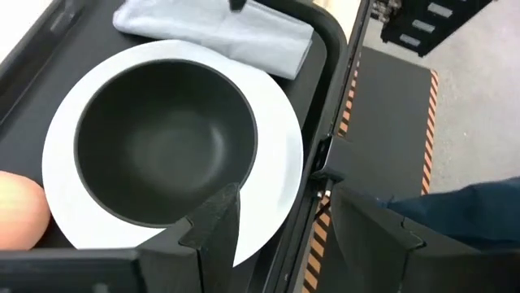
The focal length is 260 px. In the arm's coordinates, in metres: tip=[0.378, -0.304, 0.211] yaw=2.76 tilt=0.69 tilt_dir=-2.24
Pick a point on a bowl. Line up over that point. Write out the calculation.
Bowl: at (166, 139)
Going straight down, the gripper lands at: (235, 217)
Gap right in the image ≈ -0.075 m
Gap up in the image ≈ 0.082 m
Image right, in the arm's axes = (cos(yaw), sin(yaw)) = (cos(2.76), sin(2.76)) = (-0.928, 0.372)
Image up, in the arm's axes = (-sin(yaw), cos(yaw)) = (-0.372, -0.928)
Move = gap right · image right + gap up · image up = -0.075 · (-0.928, 0.372) + 0.082 · (-0.372, -0.928) = (0.039, -0.104) m
Goal = tip + move = (0.378, -0.304) + (0.039, -0.104) = (0.417, -0.408) m
Length of the move = √(0.039² + (-0.104)²) = 0.111 m
Lined up before the move (within 0.02 m)? 0.111 ≥ 0.02, so no
